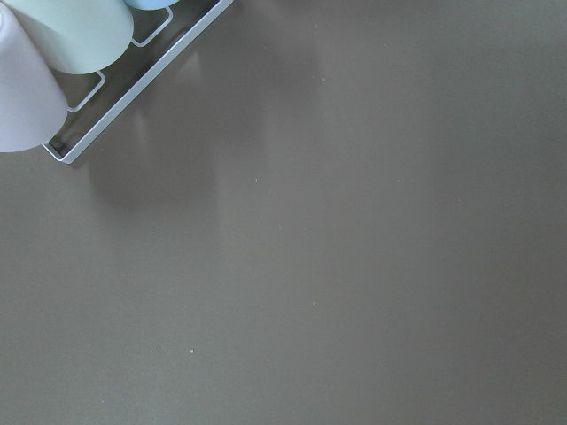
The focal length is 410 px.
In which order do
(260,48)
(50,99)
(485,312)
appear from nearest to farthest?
(50,99)
(485,312)
(260,48)

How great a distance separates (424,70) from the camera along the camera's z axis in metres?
0.373

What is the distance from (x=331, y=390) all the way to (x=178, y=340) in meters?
0.143

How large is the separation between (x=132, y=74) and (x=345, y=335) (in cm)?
31.1

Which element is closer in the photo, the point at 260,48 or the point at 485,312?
the point at 485,312

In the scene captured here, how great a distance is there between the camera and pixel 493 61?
369 mm

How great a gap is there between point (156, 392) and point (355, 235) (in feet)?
0.746

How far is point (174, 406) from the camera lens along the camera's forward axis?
0.368 m

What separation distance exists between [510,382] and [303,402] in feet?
0.582

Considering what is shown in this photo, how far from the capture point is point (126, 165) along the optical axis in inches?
15.25

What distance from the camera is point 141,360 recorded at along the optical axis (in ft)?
1.224

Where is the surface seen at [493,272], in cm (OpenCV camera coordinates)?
(18.1, 5.0, 35.6)

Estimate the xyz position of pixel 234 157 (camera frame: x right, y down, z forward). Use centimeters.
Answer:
(-4.6, -5.3, 38.0)

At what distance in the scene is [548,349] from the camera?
0.348 metres

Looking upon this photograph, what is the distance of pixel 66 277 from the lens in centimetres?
38.4

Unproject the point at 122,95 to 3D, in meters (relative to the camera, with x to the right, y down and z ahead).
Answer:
(-0.153, -0.114, 0.390)

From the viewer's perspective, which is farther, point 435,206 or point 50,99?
point 435,206

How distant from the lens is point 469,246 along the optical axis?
35.9cm

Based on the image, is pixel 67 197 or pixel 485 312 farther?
pixel 67 197

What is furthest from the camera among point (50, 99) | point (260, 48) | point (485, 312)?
point (260, 48)

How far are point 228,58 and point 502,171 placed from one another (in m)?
0.269

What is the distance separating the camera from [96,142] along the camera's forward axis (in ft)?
1.283

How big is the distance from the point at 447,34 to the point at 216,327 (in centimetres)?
33.8
